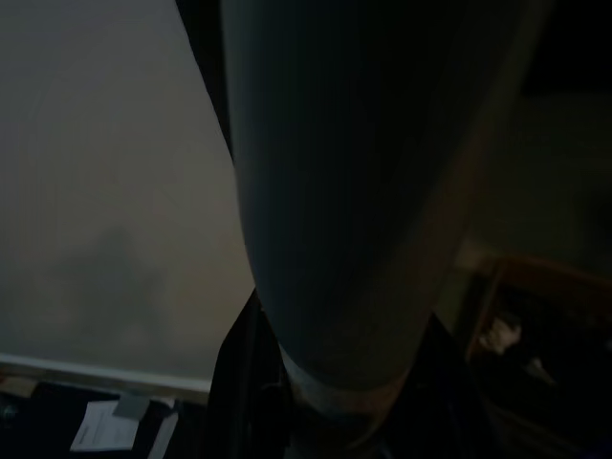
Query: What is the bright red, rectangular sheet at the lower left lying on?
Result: The rectangular sheet at the lower left is whitish rather than bright red, and it lies on a dark surface.
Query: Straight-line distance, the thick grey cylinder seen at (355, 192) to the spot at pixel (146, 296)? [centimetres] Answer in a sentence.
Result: It comes to 50.9 cm.
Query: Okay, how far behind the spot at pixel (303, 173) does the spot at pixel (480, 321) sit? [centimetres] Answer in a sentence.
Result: That's about 68.3 cm.
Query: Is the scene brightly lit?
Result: No, it is very dim.
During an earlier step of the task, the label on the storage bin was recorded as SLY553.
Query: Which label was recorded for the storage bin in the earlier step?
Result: The label recorded for the storage bin was SLY553.
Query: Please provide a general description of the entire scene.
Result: The photo shows a very dim indoor scene dominated by a large, rounded, greyish object that extends down from the top edge. A pale, plain surface fills much of the left side, with some flat, light-coloured items on a dark area below it. At the lower right, a brownish box-like shape holds indistinct pale items.
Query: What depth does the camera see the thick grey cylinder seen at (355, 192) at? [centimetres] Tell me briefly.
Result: Estimated at 5.0 cm.
